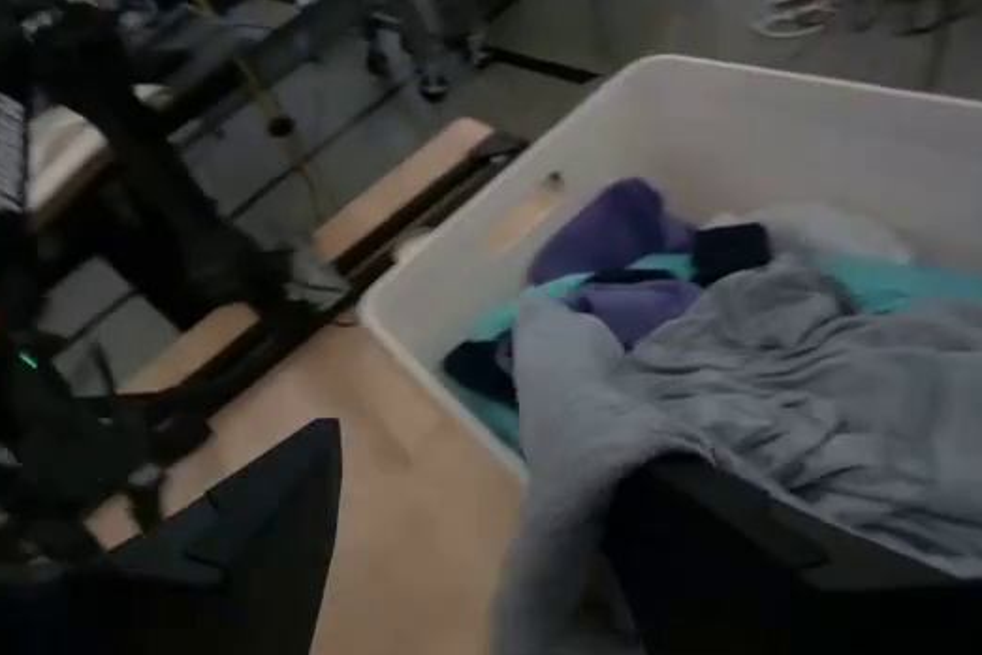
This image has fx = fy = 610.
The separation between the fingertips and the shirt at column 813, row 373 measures 10.0 inches.
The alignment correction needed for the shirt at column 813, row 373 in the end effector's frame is 7.2 inches to the right and 2.4 inches down.
